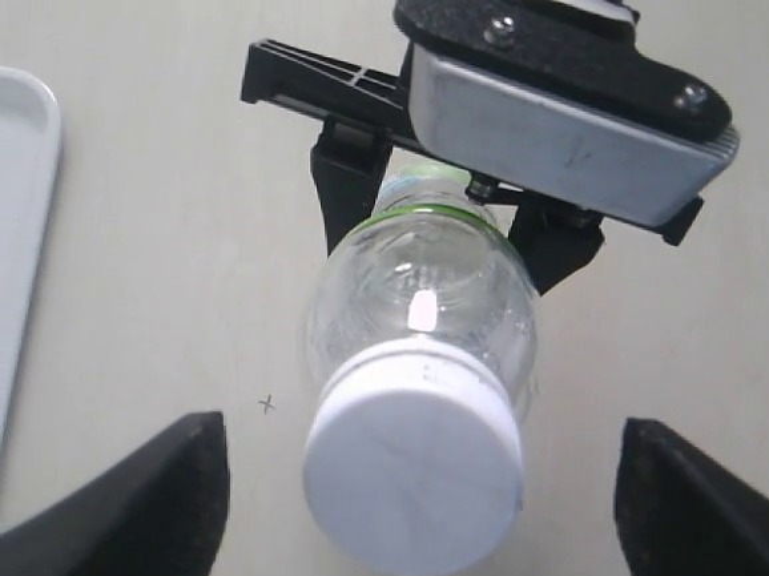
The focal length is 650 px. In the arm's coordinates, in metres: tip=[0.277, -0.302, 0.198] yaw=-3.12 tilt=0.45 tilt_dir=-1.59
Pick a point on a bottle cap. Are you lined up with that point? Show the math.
Bottle cap: pixel (415, 459)
Where the gripper would land: (432, 462)
Offset right in the picture ~ -0.003 m
Offset up in the picture ~ 0.001 m
Picture right, in the arm's axes = (cos(yaw), sin(yaw)) = (cos(-3.12), sin(-3.12)) = (-1.000, -0.022)
Picture up, in the arm's axes = (-sin(yaw), cos(yaw)) = (0.022, -1.000)
Move = offset right * picture right + offset up * picture up = -0.003 * (-1.000, -0.022) + 0.001 * (0.022, -1.000) = (0.003, -0.001) m
Target = tip + move = (0.277, -0.302) + (0.003, -0.001) = (0.280, -0.303) m
Length of the move = sqrt(0.003**2 + (-0.001)**2) = 0.003 m
Lined up (within 0.02 m)? 0.003 < 0.02, so yes
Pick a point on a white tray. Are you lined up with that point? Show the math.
White tray: pixel (31, 125)
Where the gripper would land: (432, 462)
Offset right in the picture ~ -0.203 m
Offset up in the picture ~ 0.137 m
Picture right, in the arm's axes = (cos(yaw), sin(yaw)) = (cos(-3.12), sin(-3.12)) = (-1.000, -0.022)
Picture up, in the arm's axes = (-sin(yaw), cos(yaw)) = (0.022, -1.000)
Move = offset right * picture right + offset up * picture up = -0.203 * (-1.000, -0.022) + 0.137 * (0.022, -1.000) = (0.206, -0.133) m
Target = tip + move = (0.277, -0.302) + (0.206, -0.133) = (0.483, -0.435) m
Length of the move = sqrt(0.206**2 + (-0.133)**2) = 0.245 m
Lined up (within 0.02 m)? 0.245 >= 0.02, so no
